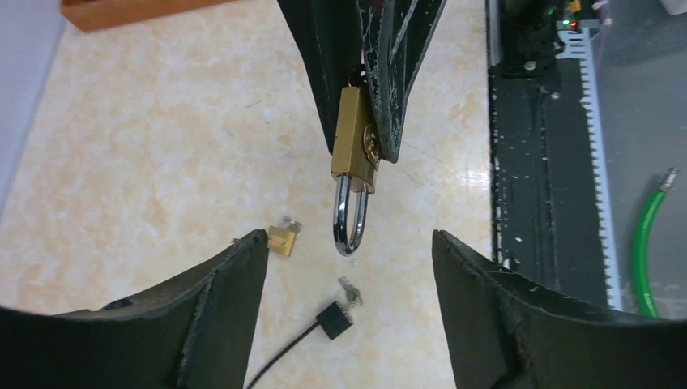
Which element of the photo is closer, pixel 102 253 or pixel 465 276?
pixel 465 276

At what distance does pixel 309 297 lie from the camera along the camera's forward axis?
0.43 m

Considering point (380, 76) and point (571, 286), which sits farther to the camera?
point (571, 286)

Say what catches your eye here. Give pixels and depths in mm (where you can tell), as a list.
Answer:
- cord (334, 318)
- padlock (352, 134): 117 mm
- shackle (348, 223)

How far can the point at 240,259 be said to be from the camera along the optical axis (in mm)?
108

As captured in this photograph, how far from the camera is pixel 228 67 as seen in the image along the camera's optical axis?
53.8 centimetres

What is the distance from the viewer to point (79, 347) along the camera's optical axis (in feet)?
0.15

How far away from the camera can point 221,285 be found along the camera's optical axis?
90 millimetres

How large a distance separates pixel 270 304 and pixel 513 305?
40.3cm

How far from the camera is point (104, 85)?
0.56m

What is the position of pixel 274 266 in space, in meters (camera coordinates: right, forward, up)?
(-0.096, 0.448, -0.092)

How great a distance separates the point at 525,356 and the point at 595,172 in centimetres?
44.7

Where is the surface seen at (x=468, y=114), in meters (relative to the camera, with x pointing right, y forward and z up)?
(0.160, 0.468, 0.107)

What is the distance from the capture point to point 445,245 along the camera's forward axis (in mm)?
125

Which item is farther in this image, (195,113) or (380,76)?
(195,113)

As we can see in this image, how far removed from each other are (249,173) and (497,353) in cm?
44.8

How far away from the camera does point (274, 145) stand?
492 mm

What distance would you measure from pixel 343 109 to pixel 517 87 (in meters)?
0.43
